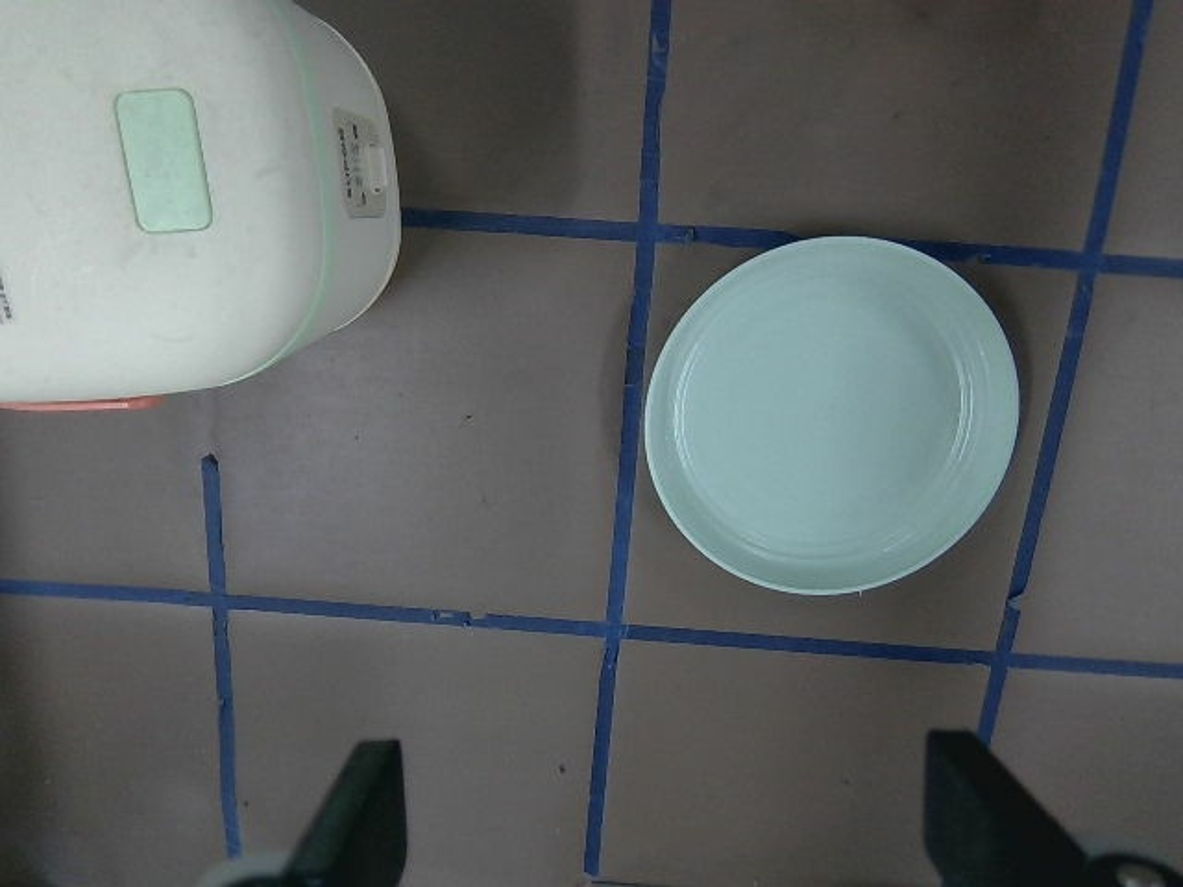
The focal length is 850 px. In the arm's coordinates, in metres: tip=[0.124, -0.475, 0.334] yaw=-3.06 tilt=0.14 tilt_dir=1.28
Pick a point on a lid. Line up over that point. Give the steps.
Lid: at (161, 235)
Going straight down, the gripper lands at: (646, 423)
Error right in the image ≈ -0.165 m
Error up in the image ≈ 0.100 m
Image right, in the arm's axes = (cos(yaw), sin(yaw)) = (cos(-3.06), sin(-3.06)) = (-0.997, -0.082)
Image up, in the arm's axes = (-sin(yaw), cos(yaw)) = (0.082, -0.997)
Move = error right × image right + error up × image up = -0.165 × (-0.997, -0.082) + 0.100 × (0.082, -0.997) = (0.173, -0.086) m
Goal = tip + move = (0.124, -0.475) + (0.173, -0.086) = (0.297, -0.561) m
Length of the move = √(0.173² + (-0.086)²) = 0.193 m
Lined up already (within 0.02 m)? 0.193 ≥ 0.02, so no
